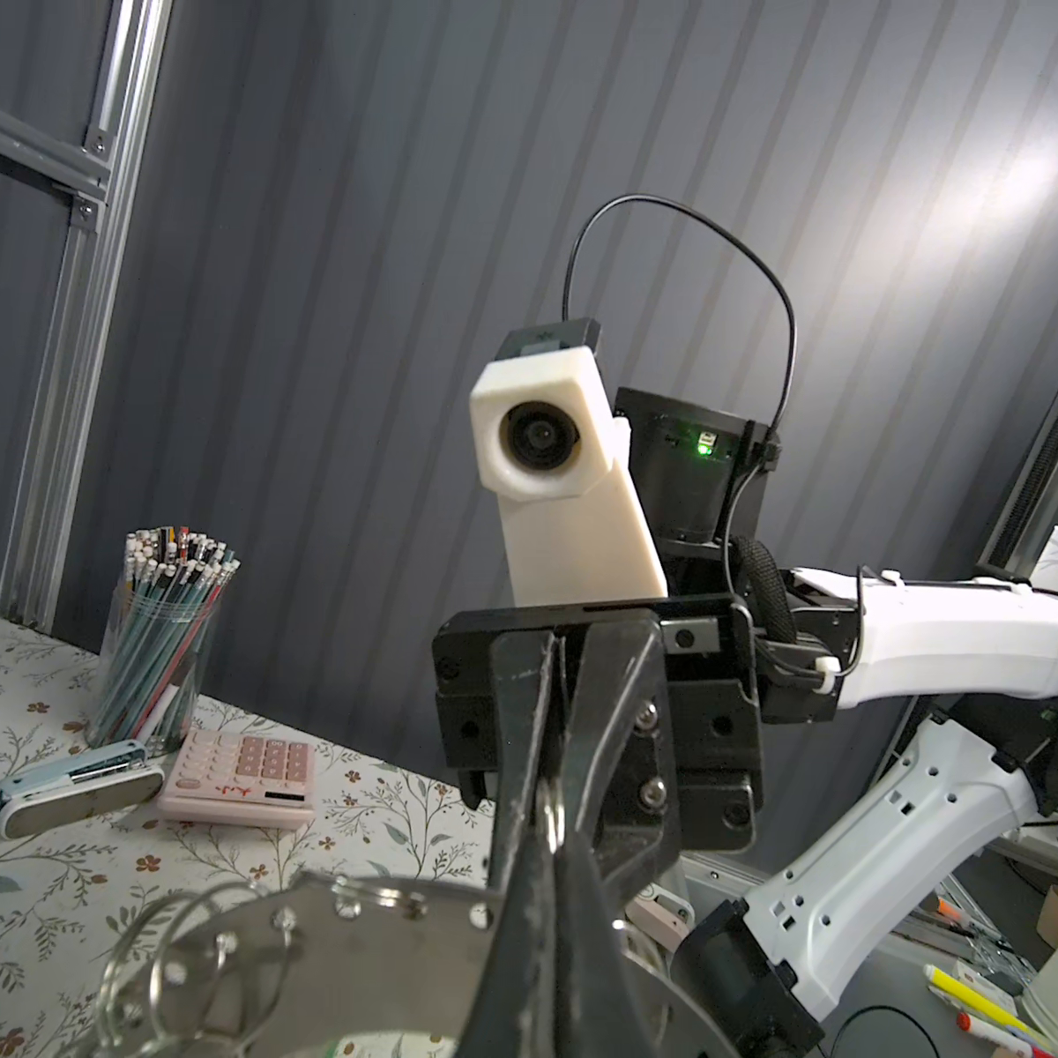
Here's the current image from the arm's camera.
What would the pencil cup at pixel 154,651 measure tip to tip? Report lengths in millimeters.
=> 126 millimeters
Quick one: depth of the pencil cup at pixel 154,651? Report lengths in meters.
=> 0.526 meters
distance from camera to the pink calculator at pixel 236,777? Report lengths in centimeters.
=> 53.5 centimeters
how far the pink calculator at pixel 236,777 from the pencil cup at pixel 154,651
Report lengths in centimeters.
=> 12.7 centimeters
